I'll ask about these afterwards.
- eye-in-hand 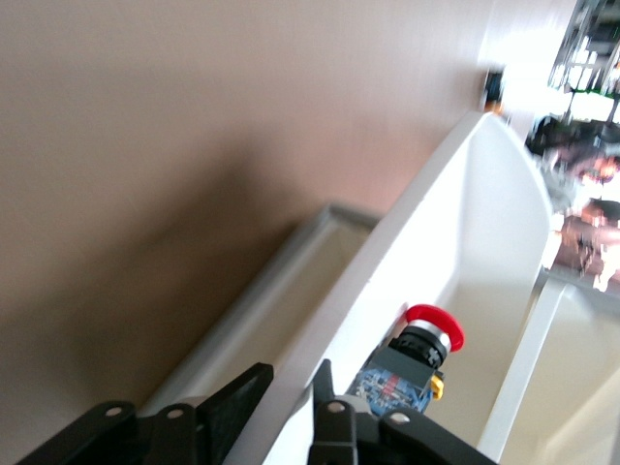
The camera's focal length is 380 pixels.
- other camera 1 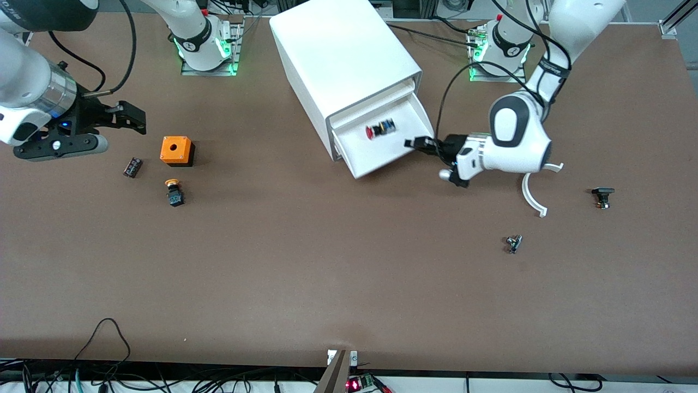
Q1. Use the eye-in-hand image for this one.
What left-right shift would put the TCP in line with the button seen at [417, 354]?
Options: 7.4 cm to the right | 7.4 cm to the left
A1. 7.4 cm to the right

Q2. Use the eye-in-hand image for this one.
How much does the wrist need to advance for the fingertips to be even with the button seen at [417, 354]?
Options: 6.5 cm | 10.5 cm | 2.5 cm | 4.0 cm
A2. 6.5 cm

